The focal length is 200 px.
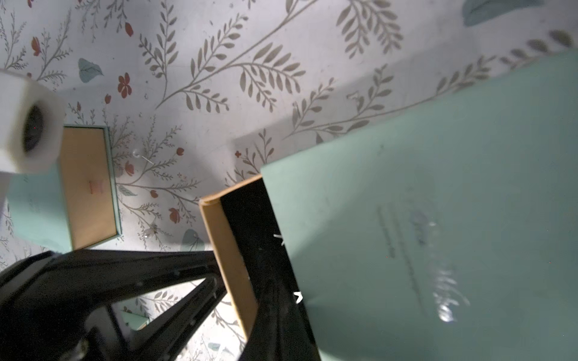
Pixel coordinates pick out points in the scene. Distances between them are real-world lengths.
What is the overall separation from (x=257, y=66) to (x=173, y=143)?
79 mm

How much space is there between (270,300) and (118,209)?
17.3cm

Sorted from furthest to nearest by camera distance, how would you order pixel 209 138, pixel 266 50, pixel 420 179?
pixel 209 138 > pixel 266 50 > pixel 420 179

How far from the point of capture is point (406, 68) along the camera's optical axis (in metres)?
0.090

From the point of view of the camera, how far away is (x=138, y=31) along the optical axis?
14.1 centimetres

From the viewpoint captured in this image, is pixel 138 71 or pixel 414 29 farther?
pixel 138 71

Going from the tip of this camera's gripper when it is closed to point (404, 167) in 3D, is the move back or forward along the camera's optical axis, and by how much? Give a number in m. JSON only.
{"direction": "back", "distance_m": 0.030}

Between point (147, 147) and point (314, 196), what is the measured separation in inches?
5.56

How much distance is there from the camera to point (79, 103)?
17.7cm

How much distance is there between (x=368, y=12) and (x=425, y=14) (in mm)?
23

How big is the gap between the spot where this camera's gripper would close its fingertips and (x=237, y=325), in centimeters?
8.1

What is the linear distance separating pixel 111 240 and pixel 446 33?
274mm

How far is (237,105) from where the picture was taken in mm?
123

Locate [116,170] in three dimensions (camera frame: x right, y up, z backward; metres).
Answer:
(-0.140, 0.005, -0.173)

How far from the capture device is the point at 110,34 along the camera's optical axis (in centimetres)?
15.1

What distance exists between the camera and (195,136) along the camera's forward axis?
0.451ft

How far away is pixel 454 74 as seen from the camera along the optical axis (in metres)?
0.084

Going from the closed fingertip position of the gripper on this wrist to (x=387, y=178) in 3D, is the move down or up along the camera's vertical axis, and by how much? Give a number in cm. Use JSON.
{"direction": "up", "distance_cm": 5.0}

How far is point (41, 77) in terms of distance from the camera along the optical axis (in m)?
0.193

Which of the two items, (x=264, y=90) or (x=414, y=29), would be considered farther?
(x=264, y=90)

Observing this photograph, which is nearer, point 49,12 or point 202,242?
point 202,242

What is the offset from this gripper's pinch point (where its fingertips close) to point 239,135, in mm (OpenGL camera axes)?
(-26, 74, -30)

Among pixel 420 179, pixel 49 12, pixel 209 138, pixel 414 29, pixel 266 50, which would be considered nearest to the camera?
pixel 420 179

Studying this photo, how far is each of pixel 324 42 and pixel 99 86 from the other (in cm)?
18.2

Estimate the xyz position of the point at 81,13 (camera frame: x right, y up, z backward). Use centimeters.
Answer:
(-15.7, 12.1, -16.0)

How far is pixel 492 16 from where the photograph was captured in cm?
7.7

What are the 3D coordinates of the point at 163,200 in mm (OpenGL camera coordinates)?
(-91, -17, -157)
